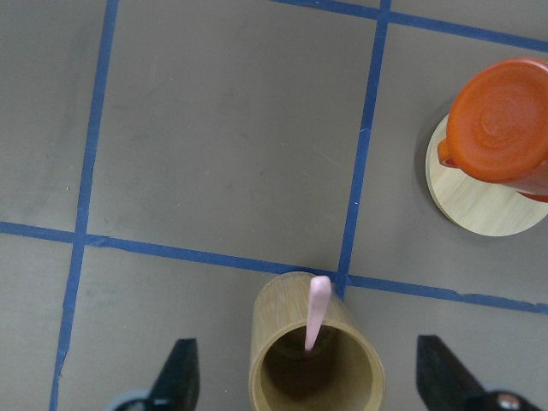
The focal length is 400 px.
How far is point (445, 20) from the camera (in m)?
0.355
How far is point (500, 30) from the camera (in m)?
0.357
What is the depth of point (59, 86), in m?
0.344
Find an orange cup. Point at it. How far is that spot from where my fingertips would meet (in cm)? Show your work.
Where the fingertips would meet: at (305, 348), depth ~ 16.0 cm
Orange cup: at (495, 140), depth ~ 20.9 cm
Ahead = object depth - fingertip depth = 20.9 - 16.0 = 4.9 cm
Right of the fingertips ~ 10.4 cm
Down from the fingertips ~ -9.2 cm
Straight-line distance = sqrt(ahead**2 + right**2 + down**2) = sqrt(4.9**2 + 10.4**2 + (-9.2)**2) = 14.7 cm
